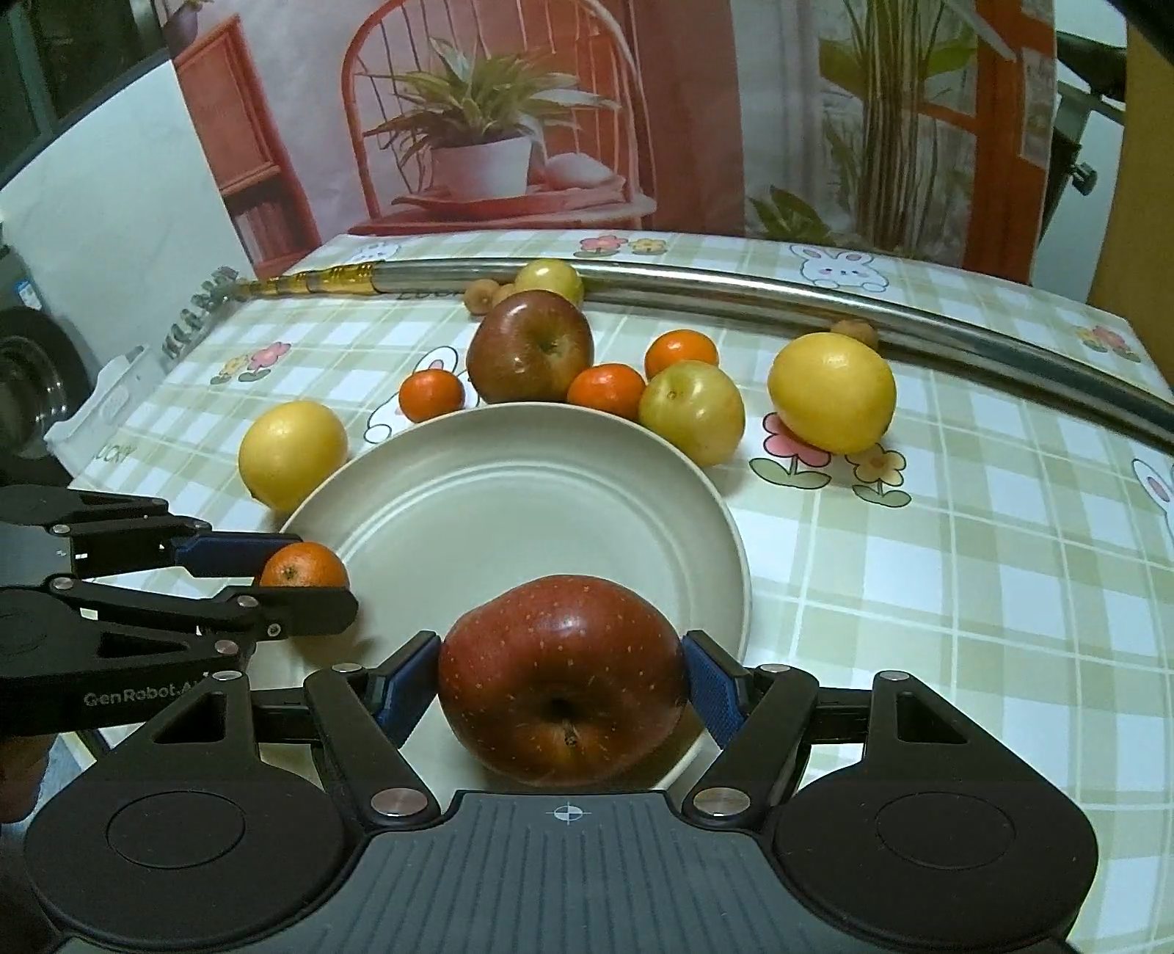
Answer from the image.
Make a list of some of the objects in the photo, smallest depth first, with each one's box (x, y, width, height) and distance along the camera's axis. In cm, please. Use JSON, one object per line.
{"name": "yellow lemon", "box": [768, 332, 128, 122], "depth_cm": 21.3}
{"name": "yellow-green round fruit", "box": [638, 360, 107, 107], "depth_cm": 22.4}
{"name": "yellow lemon", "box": [238, 401, 110, 113], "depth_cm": 24.5}
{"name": "white plate", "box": [249, 404, 502, 401], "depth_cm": 25.0}
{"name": "brown kiwi", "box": [830, 318, 49, 33], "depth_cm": 26.8}
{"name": "yellow-green round fruit", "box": [513, 258, 71, 49], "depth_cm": 32.2}
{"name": "brown kiwi", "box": [463, 278, 37, 38], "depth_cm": 36.8}

